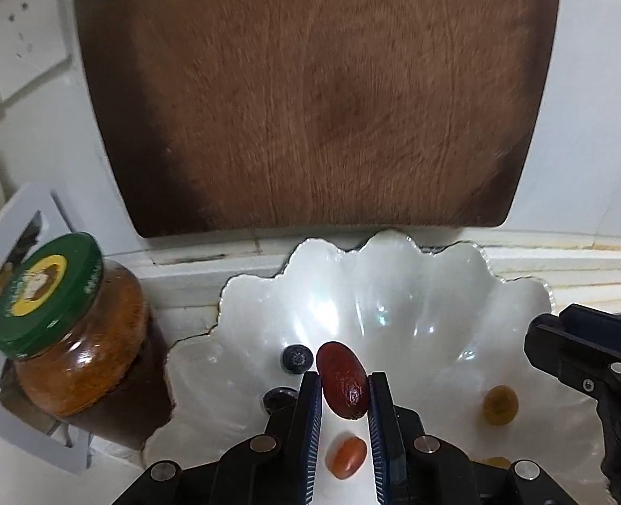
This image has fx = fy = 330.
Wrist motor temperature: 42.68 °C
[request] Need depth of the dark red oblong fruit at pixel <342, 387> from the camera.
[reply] 109 mm
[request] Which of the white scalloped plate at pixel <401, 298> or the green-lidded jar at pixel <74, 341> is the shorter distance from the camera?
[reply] The green-lidded jar
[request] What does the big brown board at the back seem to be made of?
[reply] Wood
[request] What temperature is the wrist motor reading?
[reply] The wrist motor is reading 42.68 °C.
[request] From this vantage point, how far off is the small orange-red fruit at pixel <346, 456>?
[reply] 169 mm
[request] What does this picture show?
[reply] A black gripper holds a dark red oval fruit over a white scalloped dish with a few other small fruits in it, with a green-lidded jar to the left and a brown wooden board behind.
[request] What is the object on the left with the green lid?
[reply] A jar of reddish-brown food
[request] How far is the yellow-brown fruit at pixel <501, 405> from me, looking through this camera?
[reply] 174 mm
